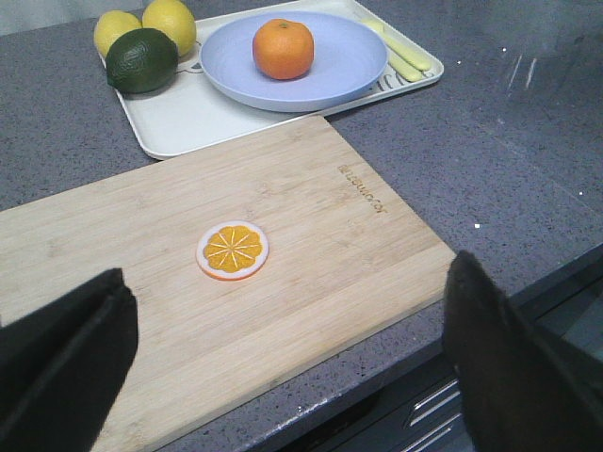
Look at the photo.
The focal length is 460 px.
Question: distance camera point (246, 160)
(1) 11.3 cm (2) 44.5 cm (3) 28.1 cm (4) 17.8 cm
Answer: 2

Question: Estimate the distance between the camera and point (237, 395).
(1) 53.9 cm (2) 29.3 cm
Answer: 2

Question: What's the range from the camera to point (579, 195)?
(1) 79.8 cm (2) 42.9 cm
Answer: 2

Question: Please compute the straight-line distance between point (515, 58) and point (164, 322).
(1) 24.6 cm (2) 36.4 cm (3) 53.9 cm (4) 79.7 cm
Answer: 3

